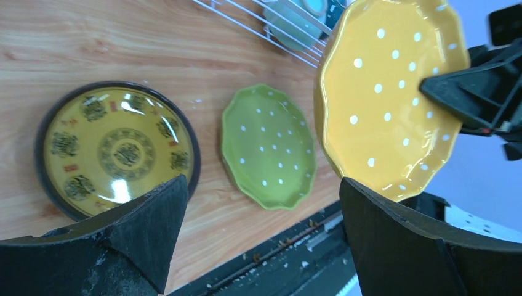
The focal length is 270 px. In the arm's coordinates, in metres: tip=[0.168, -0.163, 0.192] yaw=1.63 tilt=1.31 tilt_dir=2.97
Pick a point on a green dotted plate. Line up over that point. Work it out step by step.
Green dotted plate: pixel (267, 139)
Going straight down, the gripper lands at: (147, 209)
Error right in the image ~ 0.161 m
Error up in the image ~ 0.121 m
Image right, in the arm's axes = (cos(yaw), sin(yaw)) = (cos(1.63), sin(1.63)) = (-0.059, 0.998)
Image up, in the arm's axes = (-sin(yaw), cos(yaw)) = (-0.998, -0.059)
Move = error right * image right + error up * image up = 0.161 * (-0.059, 0.998) + 0.121 * (-0.998, -0.059) = (-0.130, 0.154) m
New position = tip + move = (0.168, -0.163) + (-0.130, 0.154) = (0.038, -0.009) m
Length of the move = sqrt((-0.130)**2 + 0.154**2) = 0.202 m
Lined up to begin with (within 0.02 m)? 0.202 >= 0.02, so no
